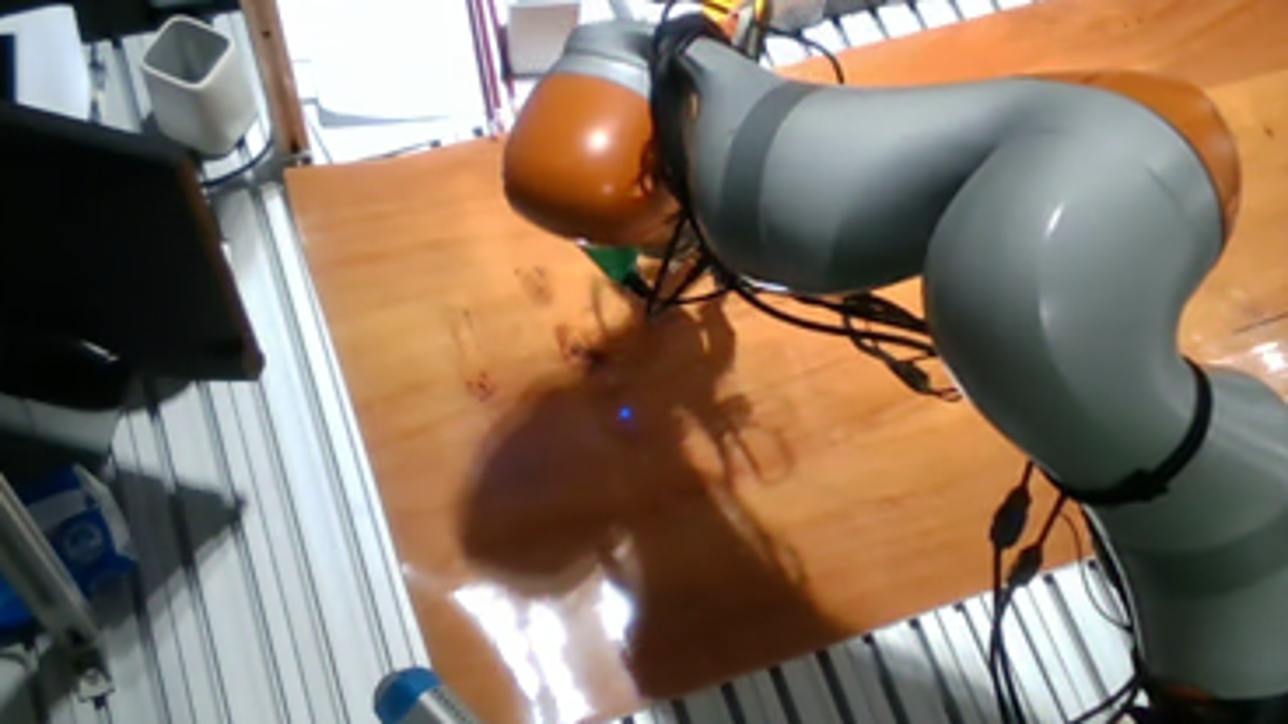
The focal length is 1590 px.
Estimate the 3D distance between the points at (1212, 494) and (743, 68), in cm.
40.6
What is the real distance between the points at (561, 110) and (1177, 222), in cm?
44.2
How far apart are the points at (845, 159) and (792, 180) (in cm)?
3.4
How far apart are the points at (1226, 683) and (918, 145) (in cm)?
36.2
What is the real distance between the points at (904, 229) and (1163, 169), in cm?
17.1
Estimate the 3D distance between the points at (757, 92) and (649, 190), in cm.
12.3
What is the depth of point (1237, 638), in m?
0.917
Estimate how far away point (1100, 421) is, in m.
0.830
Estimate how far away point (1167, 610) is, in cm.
93.5
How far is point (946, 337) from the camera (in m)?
0.837
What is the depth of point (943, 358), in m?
0.851
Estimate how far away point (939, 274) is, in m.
0.839
